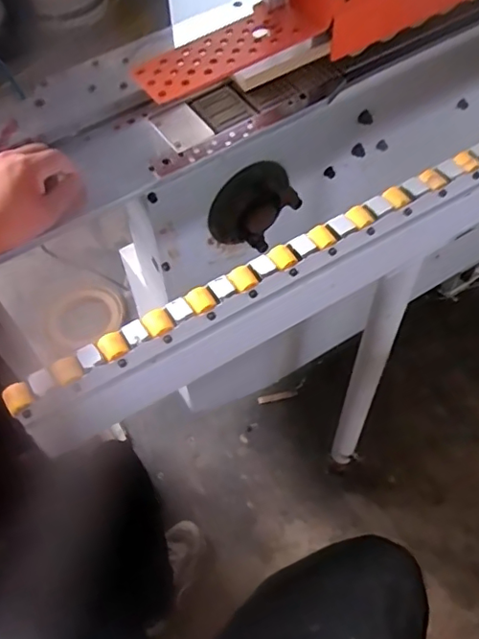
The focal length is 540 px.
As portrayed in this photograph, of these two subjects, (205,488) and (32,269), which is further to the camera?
(32,269)

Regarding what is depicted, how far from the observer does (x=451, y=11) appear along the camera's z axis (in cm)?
75.2

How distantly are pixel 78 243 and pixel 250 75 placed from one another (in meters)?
1.053

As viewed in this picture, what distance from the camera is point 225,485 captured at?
4.321 ft

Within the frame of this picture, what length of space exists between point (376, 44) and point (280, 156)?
17.3 centimetres

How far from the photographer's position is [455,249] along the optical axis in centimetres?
135.4

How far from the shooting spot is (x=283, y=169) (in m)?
0.757

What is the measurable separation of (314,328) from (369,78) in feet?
2.036

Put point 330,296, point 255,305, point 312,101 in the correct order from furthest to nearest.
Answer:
point 312,101 → point 330,296 → point 255,305

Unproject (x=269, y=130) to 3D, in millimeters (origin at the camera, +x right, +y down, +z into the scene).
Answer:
(33, -229, 691)

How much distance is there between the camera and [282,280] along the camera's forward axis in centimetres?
57.0

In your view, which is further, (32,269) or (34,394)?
(32,269)

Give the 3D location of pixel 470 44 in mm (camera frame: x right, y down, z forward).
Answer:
(323, -384, 824)

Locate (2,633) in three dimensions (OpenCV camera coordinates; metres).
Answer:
(-0.410, 0.543, 0.860)

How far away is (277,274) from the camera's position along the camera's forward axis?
56.4 cm

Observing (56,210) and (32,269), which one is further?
(32,269)

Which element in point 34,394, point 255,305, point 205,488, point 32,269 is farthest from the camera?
point 32,269

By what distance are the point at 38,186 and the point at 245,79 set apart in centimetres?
30.3

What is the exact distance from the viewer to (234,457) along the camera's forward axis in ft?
4.440

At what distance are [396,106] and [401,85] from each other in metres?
0.032

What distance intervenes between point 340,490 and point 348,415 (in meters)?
0.363

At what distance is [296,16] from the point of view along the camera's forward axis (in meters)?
0.669

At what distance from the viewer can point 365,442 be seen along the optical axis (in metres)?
1.367
